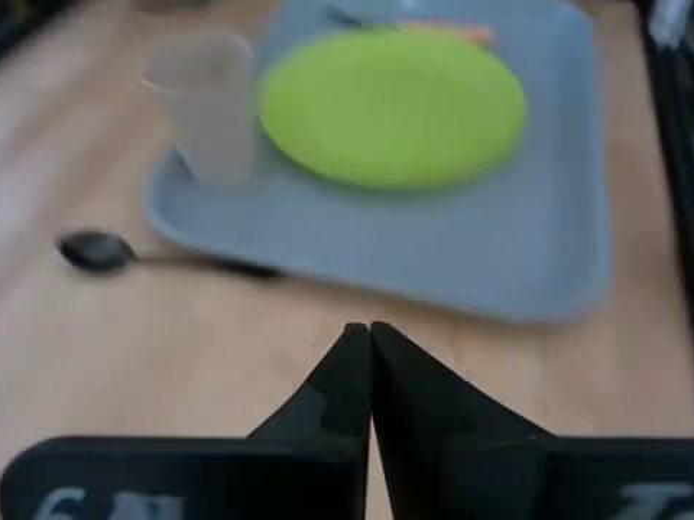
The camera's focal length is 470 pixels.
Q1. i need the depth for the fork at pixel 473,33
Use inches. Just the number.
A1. 22.0

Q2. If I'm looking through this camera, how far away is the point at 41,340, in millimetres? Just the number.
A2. 310

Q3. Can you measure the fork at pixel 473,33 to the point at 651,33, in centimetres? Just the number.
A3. 21.4

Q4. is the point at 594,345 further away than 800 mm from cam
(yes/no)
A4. no

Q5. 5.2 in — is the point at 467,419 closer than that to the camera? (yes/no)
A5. yes

